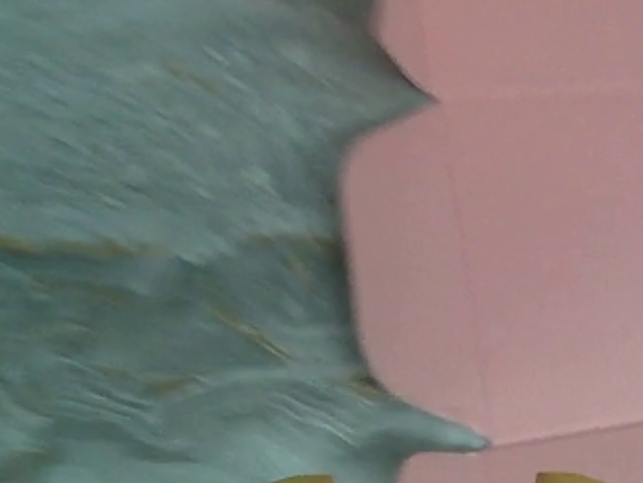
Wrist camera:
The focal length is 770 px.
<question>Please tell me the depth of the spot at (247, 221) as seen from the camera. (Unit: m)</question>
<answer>0.212 m.</answer>
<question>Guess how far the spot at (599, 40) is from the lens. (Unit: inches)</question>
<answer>9.5 in.</answer>
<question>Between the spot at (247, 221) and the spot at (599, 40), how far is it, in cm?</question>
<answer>13.0 cm.</answer>
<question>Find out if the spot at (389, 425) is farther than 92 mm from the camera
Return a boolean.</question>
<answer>True</answer>
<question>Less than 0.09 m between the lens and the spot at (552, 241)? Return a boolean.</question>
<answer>False</answer>
